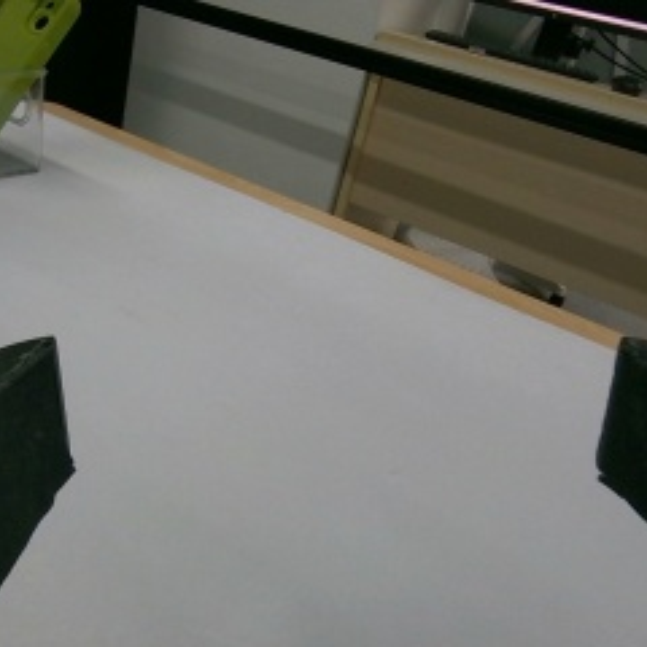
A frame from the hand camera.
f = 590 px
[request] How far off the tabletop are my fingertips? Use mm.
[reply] approx. 97 mm
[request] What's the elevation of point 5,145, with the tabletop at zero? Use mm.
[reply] approx. 24 mm
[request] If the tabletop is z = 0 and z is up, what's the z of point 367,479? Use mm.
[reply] approx. 0 mm
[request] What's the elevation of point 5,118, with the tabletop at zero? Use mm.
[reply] approx. 44 mm
